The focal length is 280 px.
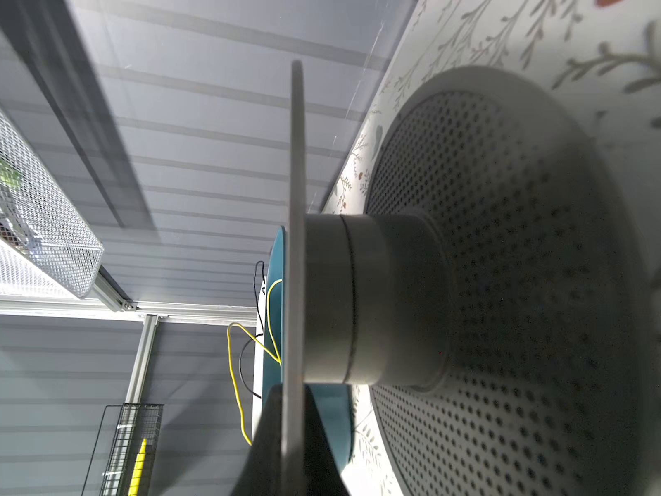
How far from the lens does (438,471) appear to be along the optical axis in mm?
126

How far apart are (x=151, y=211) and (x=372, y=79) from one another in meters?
0.389

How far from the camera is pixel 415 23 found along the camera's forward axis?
0.198m

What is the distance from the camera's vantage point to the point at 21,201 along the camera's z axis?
25.5cm

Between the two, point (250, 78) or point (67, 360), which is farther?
point (67, 360)

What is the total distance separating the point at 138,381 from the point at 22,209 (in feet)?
2.023

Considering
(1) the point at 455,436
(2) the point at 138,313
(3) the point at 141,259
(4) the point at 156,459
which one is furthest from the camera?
(2) the point at 138,313

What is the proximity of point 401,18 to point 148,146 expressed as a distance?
0.306 meters

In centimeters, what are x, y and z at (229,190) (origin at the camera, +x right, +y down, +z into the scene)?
(-15.8, -8.3, 41.0)

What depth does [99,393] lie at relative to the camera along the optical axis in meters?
0.675

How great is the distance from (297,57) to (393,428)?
0.963ft

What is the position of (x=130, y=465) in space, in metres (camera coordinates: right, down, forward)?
(-0.495, 0.503, 0.632)

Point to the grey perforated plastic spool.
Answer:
[501, 240]

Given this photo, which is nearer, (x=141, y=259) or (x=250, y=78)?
(x=250, y=78)

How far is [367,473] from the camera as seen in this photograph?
8.67 inches

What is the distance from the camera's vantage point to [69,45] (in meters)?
0.219

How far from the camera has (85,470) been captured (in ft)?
1.989

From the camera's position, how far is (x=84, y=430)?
0.635 meters
